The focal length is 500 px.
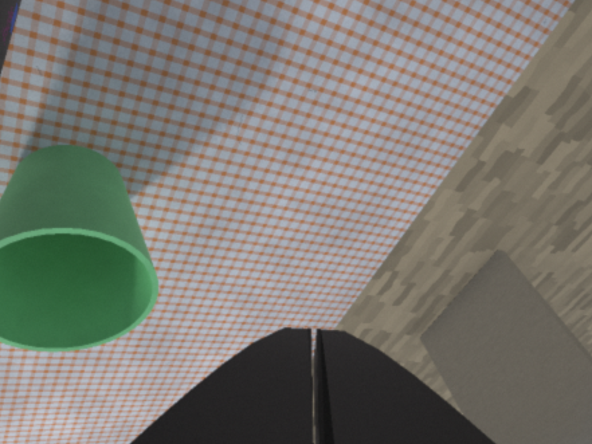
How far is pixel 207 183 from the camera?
1.017 ft

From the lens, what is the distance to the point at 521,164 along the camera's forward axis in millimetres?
1697

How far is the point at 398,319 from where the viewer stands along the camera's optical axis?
6.980 ft

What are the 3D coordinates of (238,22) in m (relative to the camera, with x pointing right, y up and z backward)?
(-0.029, 0.099, -0.250)

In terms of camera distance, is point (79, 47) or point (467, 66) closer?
point (79, 47)

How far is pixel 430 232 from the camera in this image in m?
1.799

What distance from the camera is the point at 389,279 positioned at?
1.918 metres

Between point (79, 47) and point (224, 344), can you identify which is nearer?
point (79, 47)

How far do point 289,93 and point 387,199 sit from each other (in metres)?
0.121

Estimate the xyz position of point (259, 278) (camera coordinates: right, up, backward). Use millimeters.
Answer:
(-28, -43, -383)

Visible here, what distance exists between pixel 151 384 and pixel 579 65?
1535 mm

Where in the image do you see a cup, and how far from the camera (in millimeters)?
(59, 268), 277 millimeters

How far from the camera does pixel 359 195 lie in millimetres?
355

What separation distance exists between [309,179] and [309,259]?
78 millimetres

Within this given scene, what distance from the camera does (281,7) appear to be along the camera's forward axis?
25.2cm

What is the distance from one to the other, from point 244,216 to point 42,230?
6.02 inches

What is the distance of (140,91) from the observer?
0.259 metres
